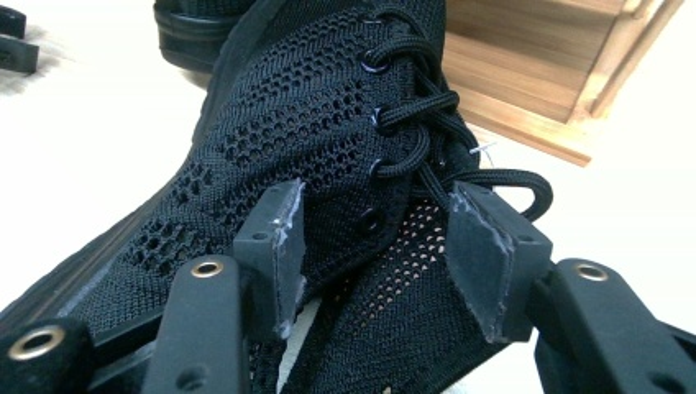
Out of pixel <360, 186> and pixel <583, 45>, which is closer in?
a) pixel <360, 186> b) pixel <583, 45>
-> a) pixel <360, 186>
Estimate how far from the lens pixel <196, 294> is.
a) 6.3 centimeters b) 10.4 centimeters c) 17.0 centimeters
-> a) 6.3 centimeters
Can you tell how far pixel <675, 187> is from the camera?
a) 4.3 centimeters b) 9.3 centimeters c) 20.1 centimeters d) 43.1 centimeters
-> c) 20.1 centimeters
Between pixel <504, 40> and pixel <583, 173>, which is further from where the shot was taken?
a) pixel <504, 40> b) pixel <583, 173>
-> a) pixel <504, 40>
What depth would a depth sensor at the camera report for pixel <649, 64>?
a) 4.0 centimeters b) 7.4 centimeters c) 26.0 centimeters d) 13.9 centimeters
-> c) 26.0 centimeters
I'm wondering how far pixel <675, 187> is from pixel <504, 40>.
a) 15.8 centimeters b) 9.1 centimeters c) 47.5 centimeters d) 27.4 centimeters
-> a) 15.8 centimeters
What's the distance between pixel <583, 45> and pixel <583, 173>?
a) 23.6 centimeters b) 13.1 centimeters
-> b) 13.1 centimeters
